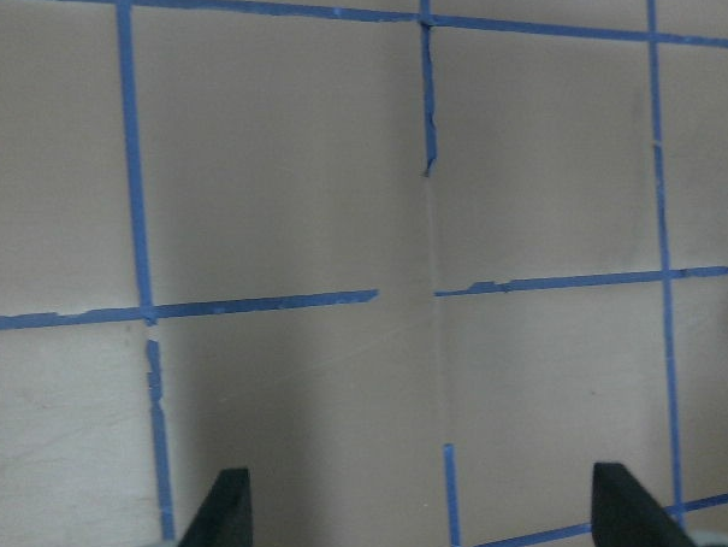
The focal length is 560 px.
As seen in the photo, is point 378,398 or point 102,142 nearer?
point 102,142

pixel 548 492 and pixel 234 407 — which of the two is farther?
pixel 548 492

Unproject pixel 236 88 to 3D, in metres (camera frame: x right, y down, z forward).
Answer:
(-0.103, -0.149, 0.454)

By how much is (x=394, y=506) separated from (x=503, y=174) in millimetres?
315

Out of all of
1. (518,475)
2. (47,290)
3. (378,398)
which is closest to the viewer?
(47,290)

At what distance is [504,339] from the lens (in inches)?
20.34

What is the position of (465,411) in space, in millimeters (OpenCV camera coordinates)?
(92, 126, 507)

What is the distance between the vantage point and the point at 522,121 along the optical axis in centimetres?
51.9

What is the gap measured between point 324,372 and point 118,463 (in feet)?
0.567

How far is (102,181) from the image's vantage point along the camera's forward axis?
0.430 metres

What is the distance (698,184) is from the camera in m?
0.570

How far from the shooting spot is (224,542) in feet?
0.398

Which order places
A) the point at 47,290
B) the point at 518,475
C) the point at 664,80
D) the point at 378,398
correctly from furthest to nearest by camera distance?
1. the point at 664,80
2. the point at 518,475
3. the point at 378,398
4. the point at 47,290

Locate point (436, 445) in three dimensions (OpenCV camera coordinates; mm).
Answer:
(65, 154, 500)

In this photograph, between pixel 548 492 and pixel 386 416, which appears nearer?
pixel 386 416

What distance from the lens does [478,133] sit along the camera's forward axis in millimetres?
508

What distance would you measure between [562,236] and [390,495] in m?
0.287

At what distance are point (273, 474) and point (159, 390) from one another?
116mm

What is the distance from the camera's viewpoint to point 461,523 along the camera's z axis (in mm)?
506

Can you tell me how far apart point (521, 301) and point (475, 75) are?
0.696 feet

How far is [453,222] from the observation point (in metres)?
0.502

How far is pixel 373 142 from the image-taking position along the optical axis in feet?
1.585

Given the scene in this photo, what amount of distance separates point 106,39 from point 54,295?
198 millimetres
